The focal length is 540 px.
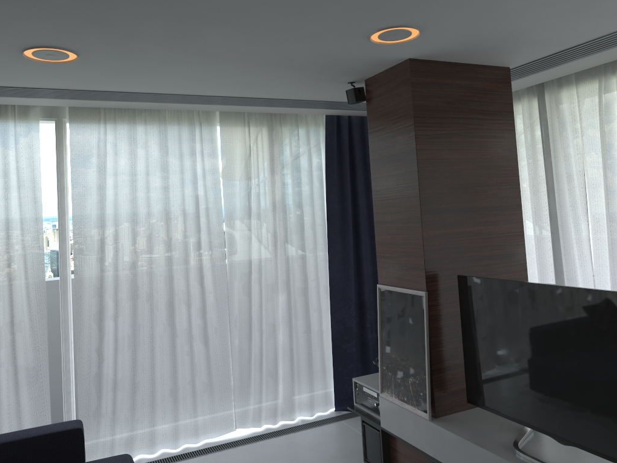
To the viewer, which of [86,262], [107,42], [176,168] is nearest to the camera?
[107,42]

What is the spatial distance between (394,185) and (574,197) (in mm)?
1516

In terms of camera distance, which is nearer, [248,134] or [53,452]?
[53,452]

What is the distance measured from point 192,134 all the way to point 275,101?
0.72 m

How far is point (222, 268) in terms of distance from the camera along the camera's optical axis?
4.29 m

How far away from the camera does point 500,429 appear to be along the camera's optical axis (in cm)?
289

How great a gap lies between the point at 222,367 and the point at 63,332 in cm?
120

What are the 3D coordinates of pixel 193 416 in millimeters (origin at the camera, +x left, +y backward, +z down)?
(873, -4189, 1392)

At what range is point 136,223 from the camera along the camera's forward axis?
13.0 feet

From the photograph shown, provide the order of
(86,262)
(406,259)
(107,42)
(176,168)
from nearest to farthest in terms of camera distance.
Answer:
1. (107,42)
2. (406,259)
3. (86,262)
4. (176,168)

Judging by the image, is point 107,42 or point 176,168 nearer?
point 107,42

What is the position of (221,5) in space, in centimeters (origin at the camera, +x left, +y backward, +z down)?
(36, -212, -93)

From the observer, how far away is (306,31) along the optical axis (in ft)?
8.16

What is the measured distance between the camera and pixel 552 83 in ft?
12.8

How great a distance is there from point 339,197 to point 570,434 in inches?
108

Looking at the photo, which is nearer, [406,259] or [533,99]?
[406,259]

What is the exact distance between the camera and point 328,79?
11.2 feet

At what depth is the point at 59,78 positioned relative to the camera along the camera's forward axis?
3.04 meters

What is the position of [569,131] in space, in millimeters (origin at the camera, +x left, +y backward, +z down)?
(-1906, -3860, -732)

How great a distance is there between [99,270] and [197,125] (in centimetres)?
132

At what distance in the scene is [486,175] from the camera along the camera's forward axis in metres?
3.28

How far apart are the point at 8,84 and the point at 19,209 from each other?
0.97 m

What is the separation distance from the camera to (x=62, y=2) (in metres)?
2.01
